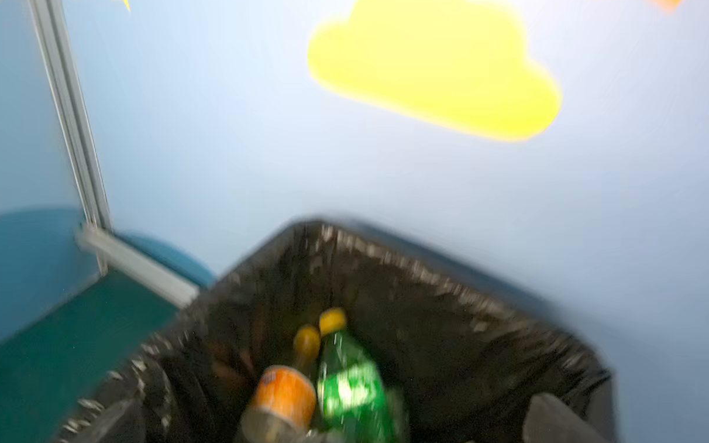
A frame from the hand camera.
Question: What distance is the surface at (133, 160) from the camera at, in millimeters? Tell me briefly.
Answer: In camera coordinates, the surface at (133, 160) has a depth of 634 mm.

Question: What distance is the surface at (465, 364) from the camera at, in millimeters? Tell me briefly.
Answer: In camera coordinates, the surface at (465, 364) has a depth of 389 mm.

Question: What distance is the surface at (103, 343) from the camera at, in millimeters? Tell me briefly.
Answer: In camera coordinates, the surface at (103, 343) has a depth of 678 mm.

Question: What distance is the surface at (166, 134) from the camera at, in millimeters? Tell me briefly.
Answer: In camera coordinates, the surface at (166, 134) has a depth of 568 mm.

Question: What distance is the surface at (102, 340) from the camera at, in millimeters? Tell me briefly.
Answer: In camera coordinates, the surface at (102, 340) has a depth of 682 mm.

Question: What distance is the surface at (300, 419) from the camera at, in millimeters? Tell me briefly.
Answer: In camera coordinates, the surface at (300, 419) has a depth of 375 mm.

